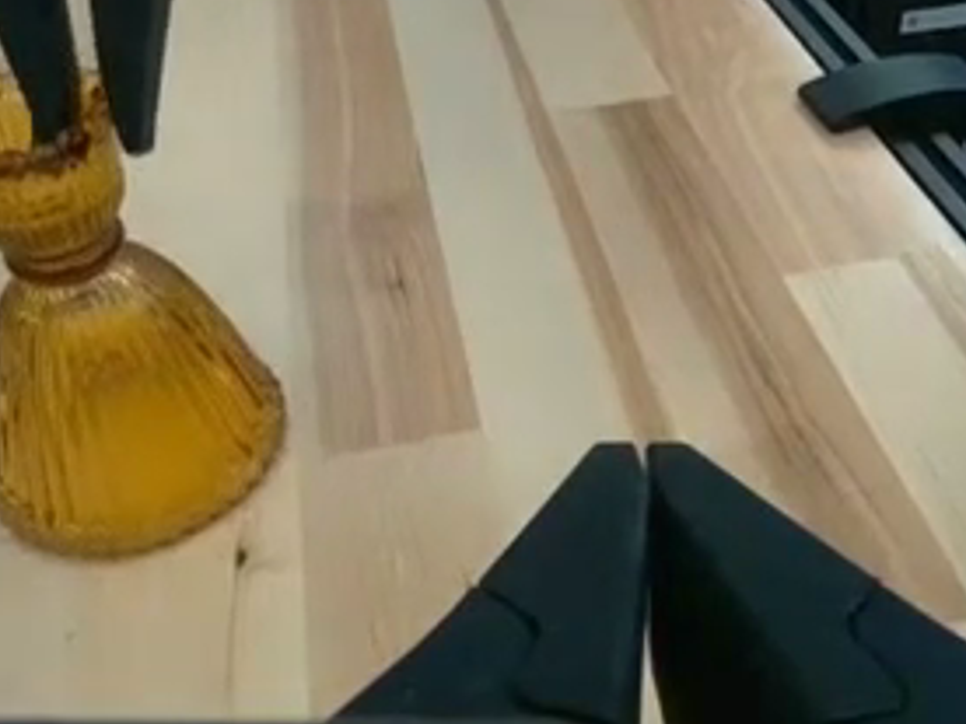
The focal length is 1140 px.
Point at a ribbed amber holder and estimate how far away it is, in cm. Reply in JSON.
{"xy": [134, 414], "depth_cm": 25.3}
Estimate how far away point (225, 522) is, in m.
0.27
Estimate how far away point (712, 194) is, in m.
0.37
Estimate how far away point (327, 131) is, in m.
0.41
